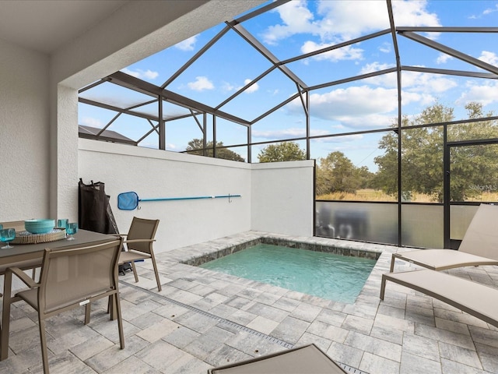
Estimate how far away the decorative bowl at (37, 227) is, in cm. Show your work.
Endpoints: (24, 226), (55, 226)
True span: about 27.8 cm
Apparent span = 55 - 24 = 31 px
Focal length: about 250 px
Distance from the camera = focal length * true span / apparent span = 250 * 27.8 / 31 = 224.2 cm
